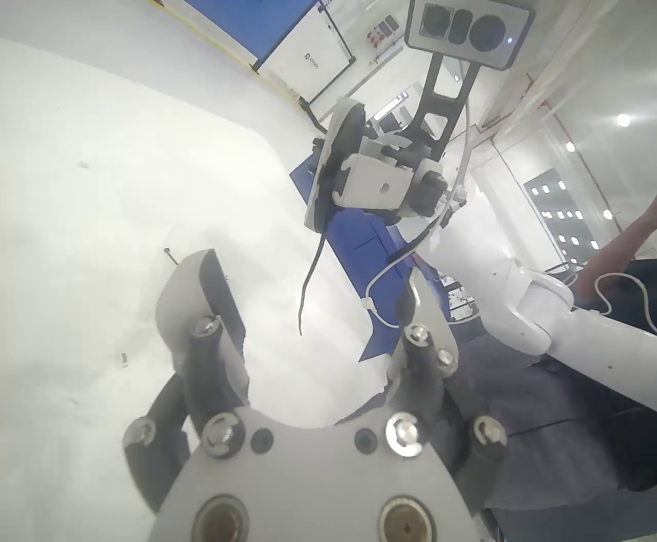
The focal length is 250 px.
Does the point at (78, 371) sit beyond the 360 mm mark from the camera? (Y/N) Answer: N
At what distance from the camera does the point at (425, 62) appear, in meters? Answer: 3.922
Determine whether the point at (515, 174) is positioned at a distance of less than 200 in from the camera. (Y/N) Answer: N
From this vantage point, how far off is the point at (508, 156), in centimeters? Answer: 617.5
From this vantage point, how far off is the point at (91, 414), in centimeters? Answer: 16.6
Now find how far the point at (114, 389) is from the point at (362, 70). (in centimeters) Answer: 496.0
